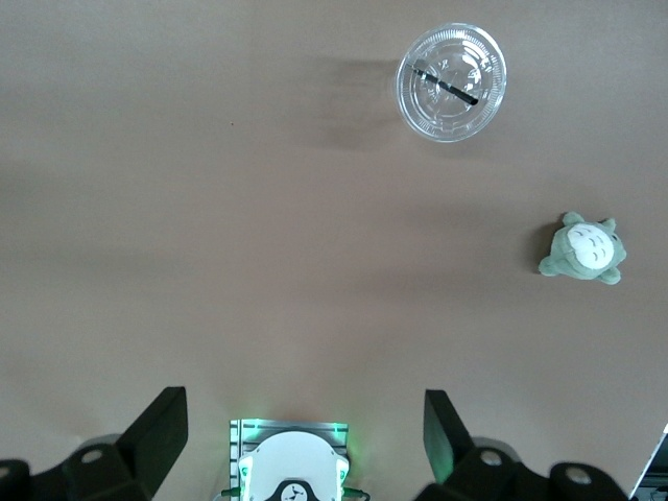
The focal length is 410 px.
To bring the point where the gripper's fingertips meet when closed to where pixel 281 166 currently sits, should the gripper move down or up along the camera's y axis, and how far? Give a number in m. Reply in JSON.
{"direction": "up", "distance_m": 0.168}

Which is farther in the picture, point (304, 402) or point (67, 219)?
point (304, 402)

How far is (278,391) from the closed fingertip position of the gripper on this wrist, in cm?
50.8

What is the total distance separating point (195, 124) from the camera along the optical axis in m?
0.488

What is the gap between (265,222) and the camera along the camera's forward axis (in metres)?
0.537

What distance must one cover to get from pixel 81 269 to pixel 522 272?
0.619 m

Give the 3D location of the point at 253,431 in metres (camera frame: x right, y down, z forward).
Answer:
(-0.138, 0.297, 0.665)

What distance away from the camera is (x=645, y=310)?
2.023 feet

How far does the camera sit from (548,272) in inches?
22.26

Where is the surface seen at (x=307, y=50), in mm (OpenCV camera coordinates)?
(-34, -233, 464)

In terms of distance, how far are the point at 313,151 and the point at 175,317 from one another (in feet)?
1.016

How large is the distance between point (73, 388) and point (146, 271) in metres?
0.242

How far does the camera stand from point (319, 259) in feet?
1.837

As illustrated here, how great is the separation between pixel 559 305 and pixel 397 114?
37.9cm

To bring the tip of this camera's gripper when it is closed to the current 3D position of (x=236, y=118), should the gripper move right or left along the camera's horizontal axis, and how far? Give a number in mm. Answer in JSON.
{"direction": "left", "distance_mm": 111}

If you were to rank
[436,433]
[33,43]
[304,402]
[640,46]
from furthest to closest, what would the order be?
[304,402] > [640,46] > [33,43] > [436,433]

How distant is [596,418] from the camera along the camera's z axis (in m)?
0.692

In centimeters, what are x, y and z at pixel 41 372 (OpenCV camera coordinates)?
(-44.7, 18.1, 60.5)

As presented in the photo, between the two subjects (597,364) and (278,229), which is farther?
(597,364)

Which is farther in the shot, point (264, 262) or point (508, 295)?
point (508, 295)

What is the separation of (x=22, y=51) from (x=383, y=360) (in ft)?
1.989

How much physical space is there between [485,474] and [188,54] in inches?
19.79

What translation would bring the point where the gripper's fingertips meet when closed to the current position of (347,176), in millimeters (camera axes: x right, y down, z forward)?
(24, -157, 357)

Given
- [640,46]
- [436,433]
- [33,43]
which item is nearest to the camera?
[436,433]

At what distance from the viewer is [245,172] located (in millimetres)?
512

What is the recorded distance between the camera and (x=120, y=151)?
495mm

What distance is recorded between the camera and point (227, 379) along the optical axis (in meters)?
0.626
